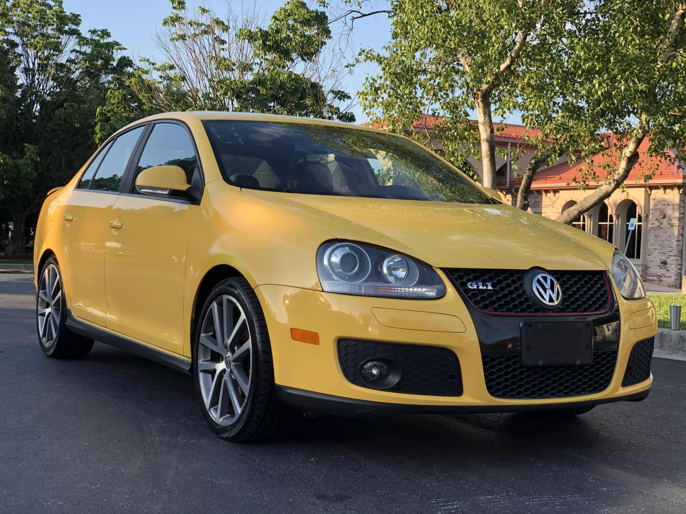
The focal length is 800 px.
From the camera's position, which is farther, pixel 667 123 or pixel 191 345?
pixel 667 123

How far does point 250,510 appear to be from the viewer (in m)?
3.03

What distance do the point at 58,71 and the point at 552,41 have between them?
2517 cm

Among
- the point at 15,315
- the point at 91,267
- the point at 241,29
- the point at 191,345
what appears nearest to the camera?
the point at 191,345

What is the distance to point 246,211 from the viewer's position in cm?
393

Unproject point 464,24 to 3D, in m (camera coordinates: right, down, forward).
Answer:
(2.25, -4.31, 14.80)

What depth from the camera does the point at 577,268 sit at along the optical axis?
3695 mm

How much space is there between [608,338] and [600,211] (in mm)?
28658

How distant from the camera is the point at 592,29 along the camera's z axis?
601 inches

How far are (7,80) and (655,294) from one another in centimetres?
2639

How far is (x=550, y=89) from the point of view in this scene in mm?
14617

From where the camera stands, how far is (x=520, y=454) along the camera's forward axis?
3.87 metres

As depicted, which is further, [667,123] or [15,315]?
[667,123]

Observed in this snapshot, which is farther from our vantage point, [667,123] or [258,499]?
[667,123]

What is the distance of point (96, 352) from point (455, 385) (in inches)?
161

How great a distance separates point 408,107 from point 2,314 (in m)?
9.36

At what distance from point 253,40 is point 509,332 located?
71.1 ft

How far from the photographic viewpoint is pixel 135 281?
15.6ft

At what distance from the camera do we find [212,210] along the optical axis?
4133mm

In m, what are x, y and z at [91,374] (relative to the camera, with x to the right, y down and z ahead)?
(-1.80, 0.84, 5.72)

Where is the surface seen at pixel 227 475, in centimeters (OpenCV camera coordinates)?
(-50, 94, 344)

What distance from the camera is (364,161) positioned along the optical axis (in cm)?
489

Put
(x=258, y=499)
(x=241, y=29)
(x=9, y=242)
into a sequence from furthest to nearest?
1. (x=9, y=242)
2. (x=241, y=29)
3. (x=258, y=499)
